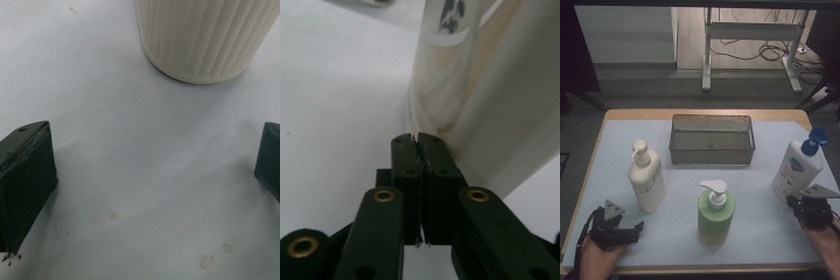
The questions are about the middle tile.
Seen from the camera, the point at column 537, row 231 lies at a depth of 5.5 inches.
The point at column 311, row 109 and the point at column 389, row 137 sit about 2.1 inches from each other.
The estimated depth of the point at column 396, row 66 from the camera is 7.3 inches.
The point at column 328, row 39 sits 7.4 inches from the camera.
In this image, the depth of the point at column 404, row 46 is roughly 7.7 inches.
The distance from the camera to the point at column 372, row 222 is 2.4 inches.
